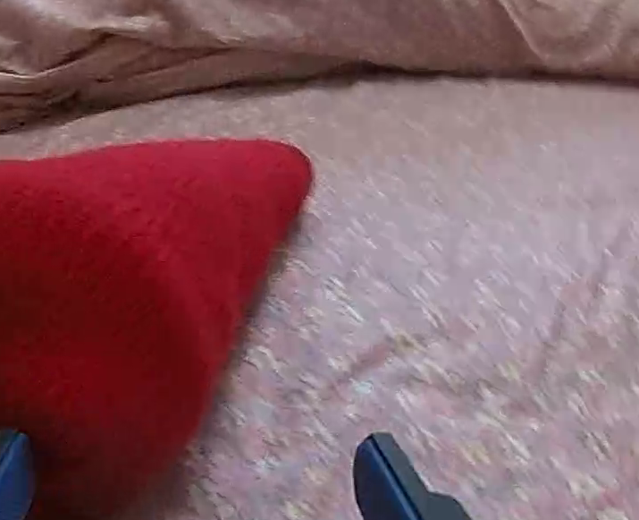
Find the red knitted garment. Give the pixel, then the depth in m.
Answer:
[34,300], 0.126 m

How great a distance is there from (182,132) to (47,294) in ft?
1.19

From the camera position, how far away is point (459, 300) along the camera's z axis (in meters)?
0.24

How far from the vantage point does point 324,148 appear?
417 mm

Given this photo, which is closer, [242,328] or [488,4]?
[242,328]

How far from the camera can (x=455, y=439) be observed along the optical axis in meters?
0.18

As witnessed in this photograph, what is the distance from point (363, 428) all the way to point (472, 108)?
0.39 meters

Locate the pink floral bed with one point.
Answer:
[525,399]

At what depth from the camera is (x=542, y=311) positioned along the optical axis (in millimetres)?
235

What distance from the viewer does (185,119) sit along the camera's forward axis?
499 mm

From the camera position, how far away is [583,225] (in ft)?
1.00

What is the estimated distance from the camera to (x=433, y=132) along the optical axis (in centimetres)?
43.9

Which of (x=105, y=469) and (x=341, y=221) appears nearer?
(x=105, y=469)

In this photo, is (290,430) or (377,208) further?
(377,208)

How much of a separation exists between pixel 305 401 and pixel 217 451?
0.123 ft

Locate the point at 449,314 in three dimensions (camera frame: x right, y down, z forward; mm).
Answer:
(58, 23, 237)

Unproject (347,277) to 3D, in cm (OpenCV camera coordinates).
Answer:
(1.3, 0.8, 26.4)

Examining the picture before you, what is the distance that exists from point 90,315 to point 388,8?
511 mm

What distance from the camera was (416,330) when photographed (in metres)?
0.23
